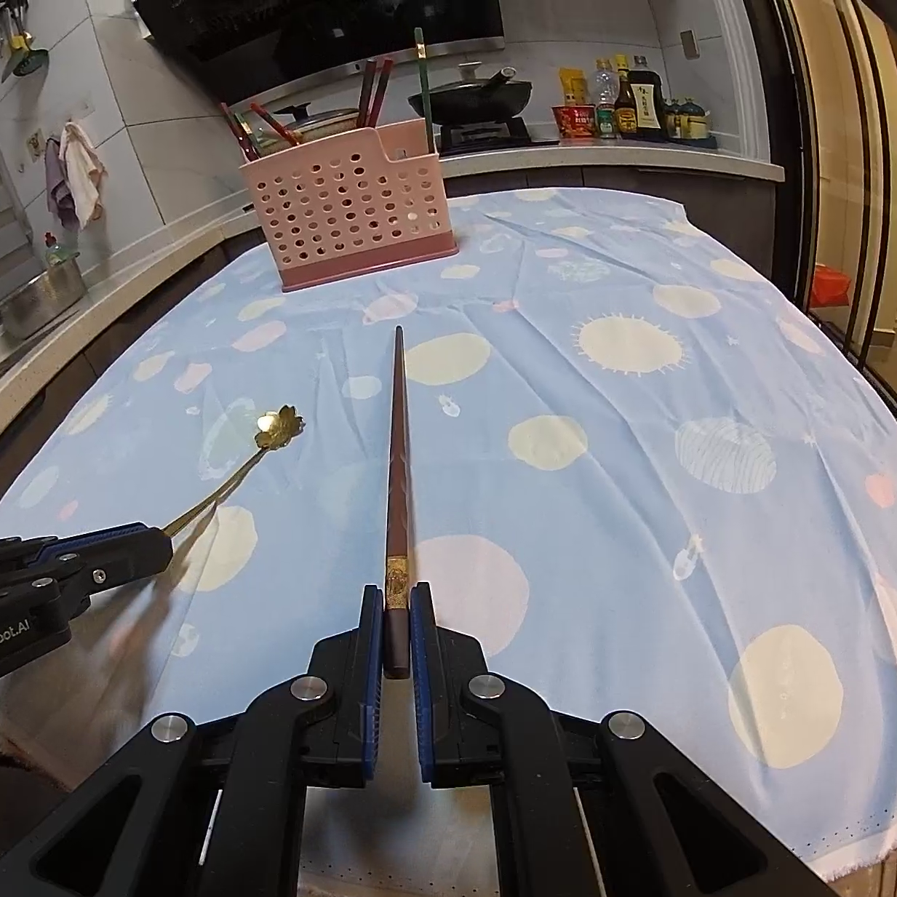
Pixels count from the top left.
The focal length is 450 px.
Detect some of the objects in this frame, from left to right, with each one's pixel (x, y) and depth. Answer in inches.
1. clear plastic bottle: [56, 254], 32.5 in
2. metal pot: [308, 127], 32.3 in
3. pink plastic utensil basket: [364, 200], 14.2 in
4. black gas stove: [462, 139], 34.7 in

